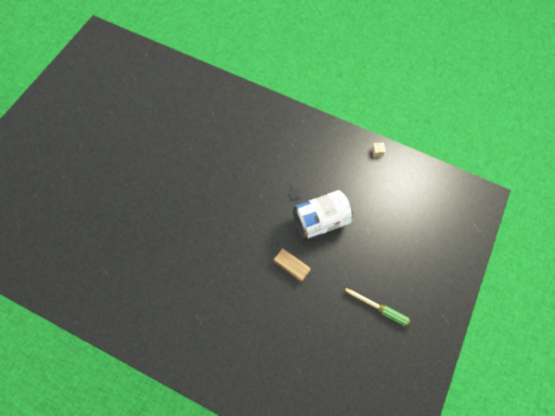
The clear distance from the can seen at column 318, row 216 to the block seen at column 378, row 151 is 14.7cm.
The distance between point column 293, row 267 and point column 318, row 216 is 11.8cm.
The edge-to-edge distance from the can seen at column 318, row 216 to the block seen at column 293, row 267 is 4.4cm.
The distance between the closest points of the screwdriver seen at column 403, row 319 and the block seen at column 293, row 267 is 8.2cm.
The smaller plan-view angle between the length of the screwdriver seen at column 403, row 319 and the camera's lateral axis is 29°.
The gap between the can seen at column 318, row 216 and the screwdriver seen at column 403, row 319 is 12.3cm.
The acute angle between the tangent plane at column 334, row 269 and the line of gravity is 90°.
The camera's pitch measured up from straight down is 23°.
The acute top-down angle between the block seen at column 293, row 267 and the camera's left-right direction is 37°.
